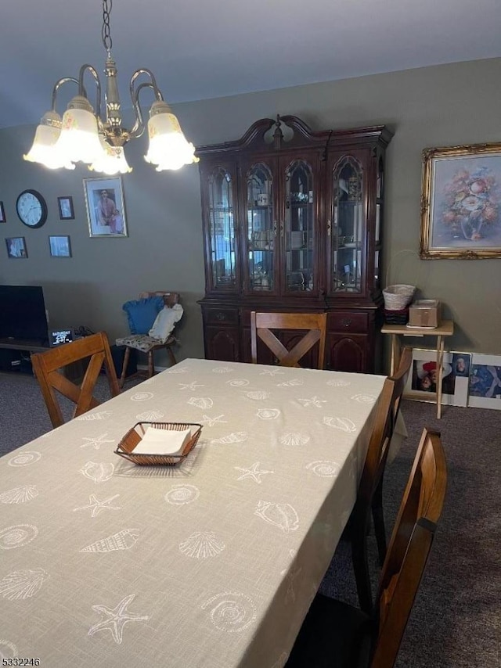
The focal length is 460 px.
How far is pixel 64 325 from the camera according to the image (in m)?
5.06

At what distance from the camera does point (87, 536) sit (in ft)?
3.23

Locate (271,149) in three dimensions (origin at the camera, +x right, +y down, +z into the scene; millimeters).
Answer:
(152, -1351, 3336)

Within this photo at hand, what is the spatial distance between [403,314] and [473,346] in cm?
65

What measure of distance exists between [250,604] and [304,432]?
69 cm

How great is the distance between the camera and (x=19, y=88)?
12.6ft

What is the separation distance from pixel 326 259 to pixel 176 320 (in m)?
1.49

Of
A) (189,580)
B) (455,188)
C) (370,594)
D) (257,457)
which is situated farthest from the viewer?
(455,188)

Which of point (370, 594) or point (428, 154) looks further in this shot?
point (428, 154)

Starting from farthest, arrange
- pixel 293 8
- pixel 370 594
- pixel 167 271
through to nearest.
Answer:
pixel 167 271 → pixel 293 8 → pixel 370 594

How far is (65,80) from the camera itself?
146cm

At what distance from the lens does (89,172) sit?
4461 mm

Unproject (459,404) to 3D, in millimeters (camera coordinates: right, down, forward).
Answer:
(1575, 535, 3438)

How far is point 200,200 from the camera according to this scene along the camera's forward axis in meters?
4.05

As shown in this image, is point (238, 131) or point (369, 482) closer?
point (369, 482)

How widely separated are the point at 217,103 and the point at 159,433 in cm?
331

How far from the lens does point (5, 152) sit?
4816mm

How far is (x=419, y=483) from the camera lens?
1.01m

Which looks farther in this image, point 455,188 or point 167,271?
point 167,271

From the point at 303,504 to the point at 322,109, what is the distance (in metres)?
3.27

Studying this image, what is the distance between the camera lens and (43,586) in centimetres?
85

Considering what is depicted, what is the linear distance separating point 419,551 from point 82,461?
96 cm

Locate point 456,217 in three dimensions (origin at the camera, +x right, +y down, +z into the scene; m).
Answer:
(1.49, -0.84, 3.29)
